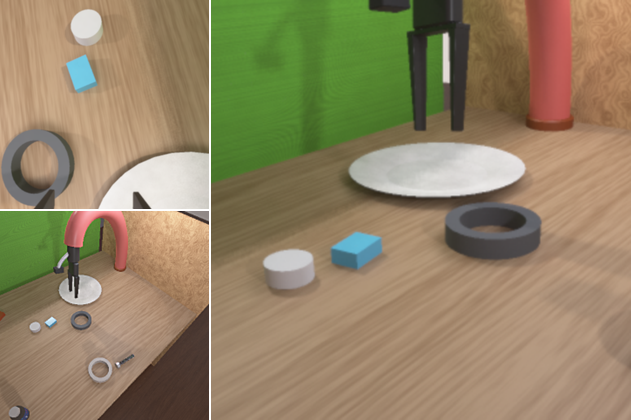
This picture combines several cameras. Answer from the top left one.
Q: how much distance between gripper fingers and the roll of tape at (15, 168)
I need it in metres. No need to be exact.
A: I estimate 0.17 m.
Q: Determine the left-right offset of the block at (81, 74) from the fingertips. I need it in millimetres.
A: Just about 19 mm left.
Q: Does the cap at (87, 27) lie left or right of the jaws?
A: The cap at (87, 27)? left.
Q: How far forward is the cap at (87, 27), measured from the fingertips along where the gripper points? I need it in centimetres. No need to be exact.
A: Around 12 cm to go.
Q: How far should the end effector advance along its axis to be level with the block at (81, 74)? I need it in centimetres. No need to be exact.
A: About 12 cm along the axis.
